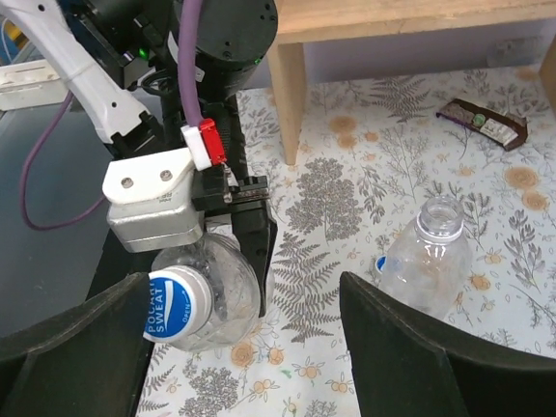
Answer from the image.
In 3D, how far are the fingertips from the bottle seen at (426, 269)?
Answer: About 0.20 m
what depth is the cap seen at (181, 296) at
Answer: About 0.15 m
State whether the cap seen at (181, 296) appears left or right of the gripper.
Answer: Left
